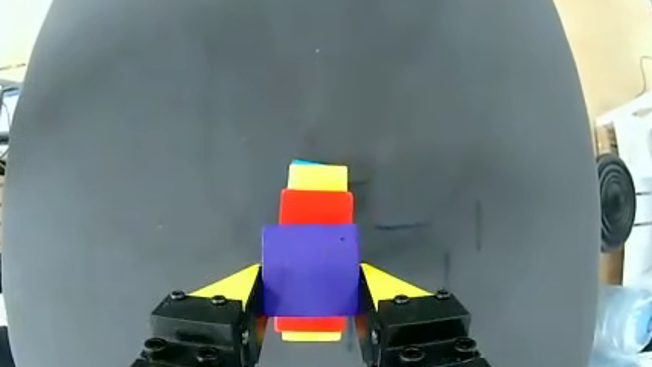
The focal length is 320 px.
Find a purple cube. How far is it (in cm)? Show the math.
Location: (310, 261)
Opposite edges: (262, 270), (358, 270)
Size in pixels = 358 − 262 = 96 px
Physical size ≈ 3.0 cm
Distance = focal length × physical size / size in pixels = 320 × 3.0 / 96 = 10.0 cm
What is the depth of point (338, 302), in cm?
8.9
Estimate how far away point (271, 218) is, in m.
0.24
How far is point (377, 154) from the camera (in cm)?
26.1
